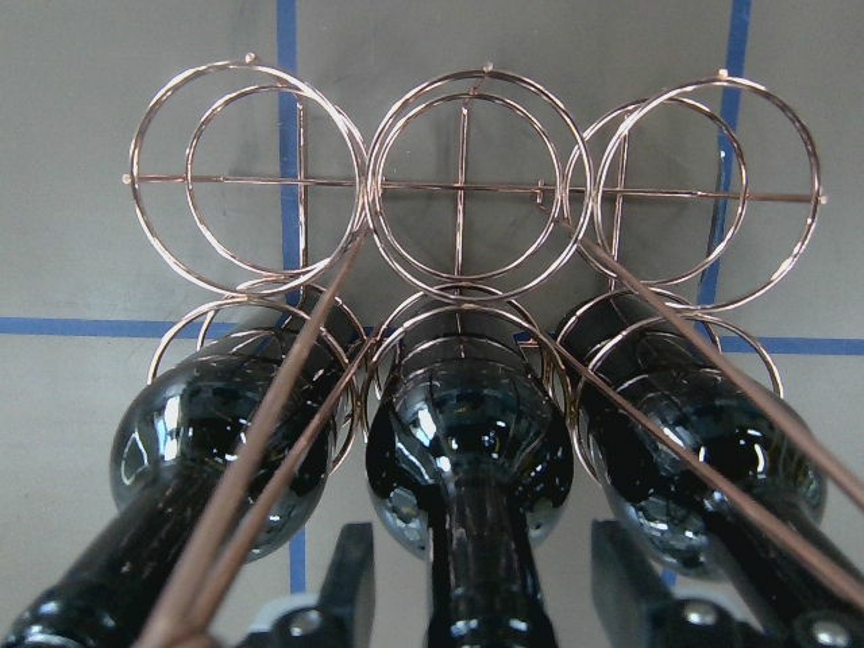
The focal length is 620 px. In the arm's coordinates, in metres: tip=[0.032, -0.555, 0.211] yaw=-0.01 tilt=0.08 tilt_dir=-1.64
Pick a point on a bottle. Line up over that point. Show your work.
Bottle: pixel (469, 452)
Where the gripper would land: (458, 361)
Error right in the picture ~ -0.002 m
Error up in the picture ~ 0.017 m (measured parallel to the ground, though from here the point appears below the landing spot)
Picture right, in the arm's axes = (cos(yaw), sin(yaw)) = (cos(-0.01), sin(-0.01)) = (1.000, -0.010)
Picture up, in the arm's axes = (-sin(yaw), cos(yaw)) = (0.010, 1.000)
Move = error right * picture right + error up * picture up = -0.002 * (1.000, -0.010) + 0.017 * (0.010, 1.000) = (-0.002, 0.017) m
Goal = tip + move = (0.032, -0.555) + (-0.002, 0.017) = (0.030, -0.538) m
Distance to move = sqrt((-0.002)**2 + 0.017**2) = 0.017 m
Lined up before moving (within 0.02 m)? 0.017 < 0.02, so yes
